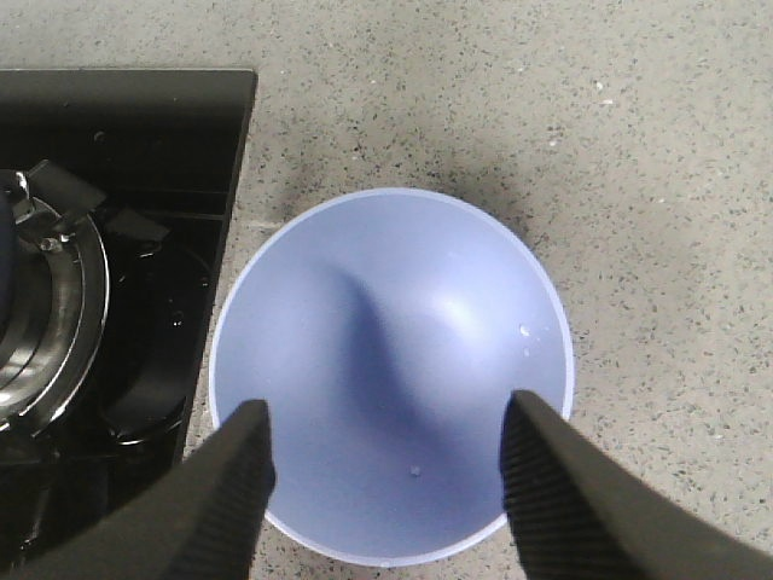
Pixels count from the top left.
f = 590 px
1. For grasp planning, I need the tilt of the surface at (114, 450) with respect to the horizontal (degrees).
approximately 1°
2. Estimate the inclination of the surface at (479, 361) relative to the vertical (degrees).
approximately 58°
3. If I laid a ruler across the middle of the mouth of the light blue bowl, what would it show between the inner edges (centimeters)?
approximately 13.9 cm
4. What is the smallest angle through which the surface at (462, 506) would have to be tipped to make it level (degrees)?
approximately 64°
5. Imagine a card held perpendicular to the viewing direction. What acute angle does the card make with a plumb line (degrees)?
approximately 71°
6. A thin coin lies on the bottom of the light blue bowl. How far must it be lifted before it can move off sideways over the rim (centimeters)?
approximately 6.4 cm
